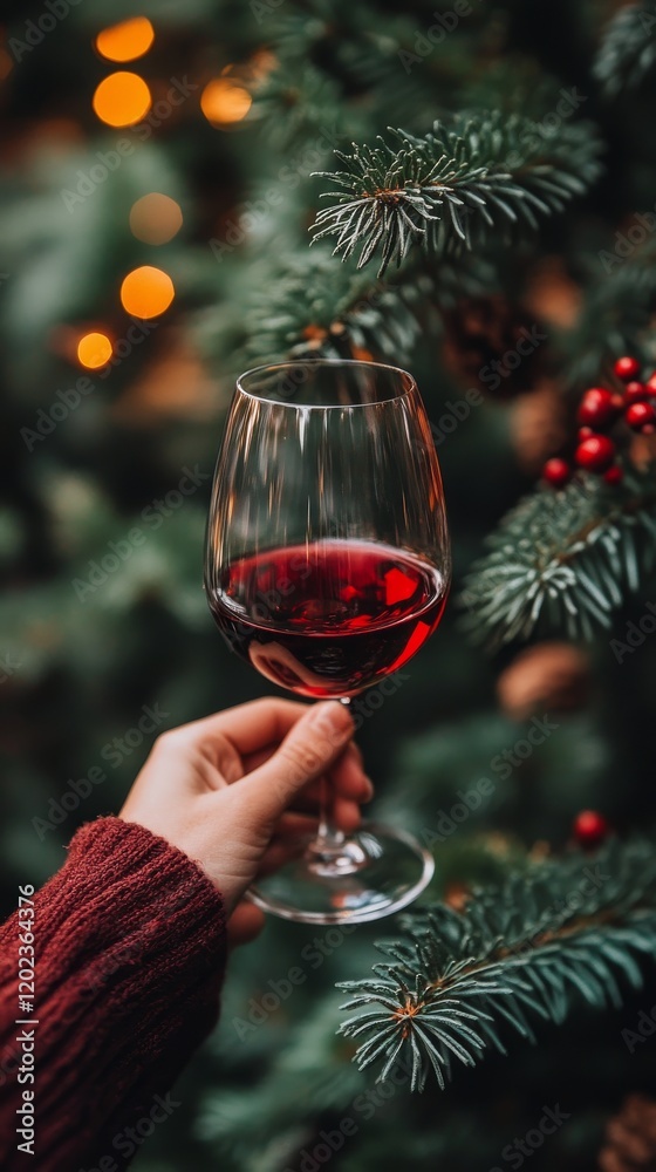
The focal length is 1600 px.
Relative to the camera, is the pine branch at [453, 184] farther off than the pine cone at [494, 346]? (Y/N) N.
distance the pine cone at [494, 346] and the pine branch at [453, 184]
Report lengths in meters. The Euclidean distance from the pine cone at [494, 346] to the pine branch at [453, 184] measures 0.139 m.
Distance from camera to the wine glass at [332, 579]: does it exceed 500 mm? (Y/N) Y.
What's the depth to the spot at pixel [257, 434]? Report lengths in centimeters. Relative to the camera, the spot at pixel [257, 434] sits at a depth of 65.5 cm.
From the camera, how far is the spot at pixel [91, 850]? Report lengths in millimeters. In camera coordinates, the spot at pixel [91, 850] has a depth of 663 mm.
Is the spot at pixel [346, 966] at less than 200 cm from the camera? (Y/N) Y.
